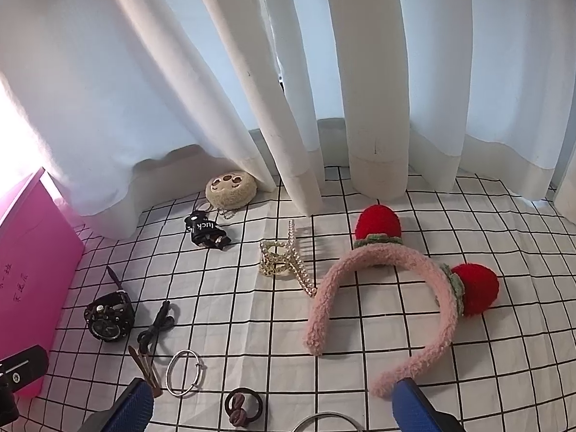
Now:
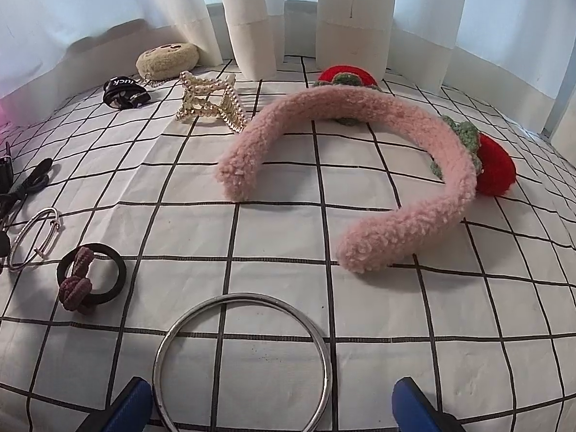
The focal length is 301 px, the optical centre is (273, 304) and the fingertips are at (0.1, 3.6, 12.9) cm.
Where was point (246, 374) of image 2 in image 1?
out of view
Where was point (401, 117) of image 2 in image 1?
[414, 266]
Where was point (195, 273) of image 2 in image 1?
[300, 401]
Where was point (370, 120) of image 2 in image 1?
[395, 264]
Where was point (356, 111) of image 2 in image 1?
[384, 261]
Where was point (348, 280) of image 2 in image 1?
[376, 400]
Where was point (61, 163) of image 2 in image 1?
[177, 304]
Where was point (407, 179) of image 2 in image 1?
[416, 317]
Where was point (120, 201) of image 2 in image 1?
[245, 353]
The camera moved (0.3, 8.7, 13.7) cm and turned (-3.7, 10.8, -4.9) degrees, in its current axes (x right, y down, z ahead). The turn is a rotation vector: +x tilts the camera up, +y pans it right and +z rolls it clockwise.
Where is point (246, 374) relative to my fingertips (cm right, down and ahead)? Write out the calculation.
Same point in image 1: out of view, so can't triangulate
Depth by eye: about 11.5 cm
Right of the camera = (x - centre x) * depth / focal length = (246 - 273) * 11.5 / 301 = -1.0 cm
Down from the camera = (y - centre y) * depth / focal length = (374 - 304) * 11.5 / 301 = 2.7 cm
Offset = (right, down, depth) - fingertips = (-1.0, 2.7, 11.5) - (0.1, 3.6, 12.9) = (-1.1, -0.9, -1.4) cm
Between the fingers? maybe
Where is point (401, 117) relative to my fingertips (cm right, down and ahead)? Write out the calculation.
Same point in image 1: (414, 266)
Lens distortion: too large to triangulate
Depth by eye: about 17.4 cm
Right of the camera: about 9.4 cm
Down from the camera: about -13.6 cm
Offset = (right, down, depth) - fingertips = (9.4, -13.6, 17.4) - (0.1, 3.6, 12.9) = (9.3, -17.2, 4.5) cm
Between the fingers? no
